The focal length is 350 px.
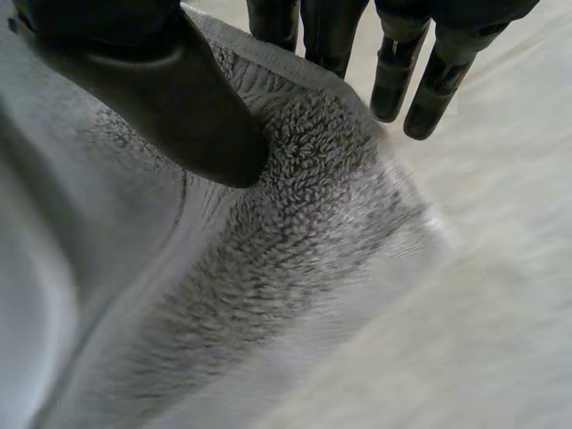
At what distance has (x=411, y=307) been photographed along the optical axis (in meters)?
0.528

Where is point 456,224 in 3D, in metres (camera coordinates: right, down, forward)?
(0.268, 0.020, 0.543)

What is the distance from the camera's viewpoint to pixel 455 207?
21.65 inches

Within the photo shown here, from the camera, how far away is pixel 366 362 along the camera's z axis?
1.703 ft

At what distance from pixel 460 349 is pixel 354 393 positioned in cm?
16.5

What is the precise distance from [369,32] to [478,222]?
40.9 cm

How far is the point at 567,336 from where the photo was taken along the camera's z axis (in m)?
0.468

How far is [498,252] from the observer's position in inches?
20.36

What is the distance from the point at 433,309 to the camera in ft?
1.705

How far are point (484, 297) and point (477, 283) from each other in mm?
21

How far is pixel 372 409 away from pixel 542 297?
28.6 cm

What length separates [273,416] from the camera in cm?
52.5

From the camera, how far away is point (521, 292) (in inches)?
19.54

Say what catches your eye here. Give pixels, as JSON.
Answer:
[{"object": "towel", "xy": [268, 242]}]

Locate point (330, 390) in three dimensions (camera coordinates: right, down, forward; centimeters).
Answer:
(7.0, 26.4, 51.9)
